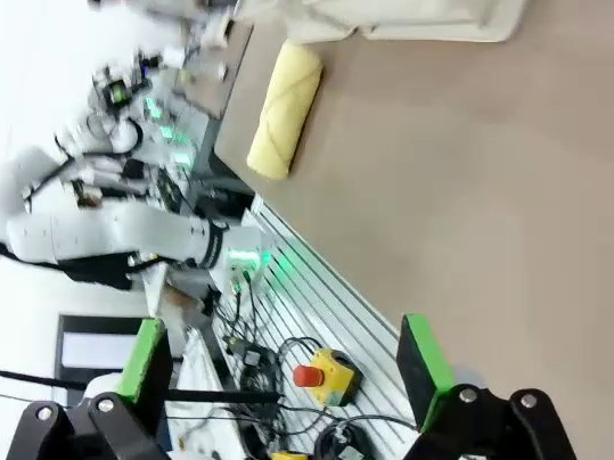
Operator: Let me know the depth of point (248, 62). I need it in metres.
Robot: 1.037 metres
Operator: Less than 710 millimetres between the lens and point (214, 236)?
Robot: no
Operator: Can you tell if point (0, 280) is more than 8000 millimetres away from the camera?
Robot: no
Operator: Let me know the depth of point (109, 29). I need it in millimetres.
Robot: 4468 millimetres
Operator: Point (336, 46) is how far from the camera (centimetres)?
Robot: 65.1 centimetres
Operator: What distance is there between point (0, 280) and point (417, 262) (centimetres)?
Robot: 486.5 centimetres
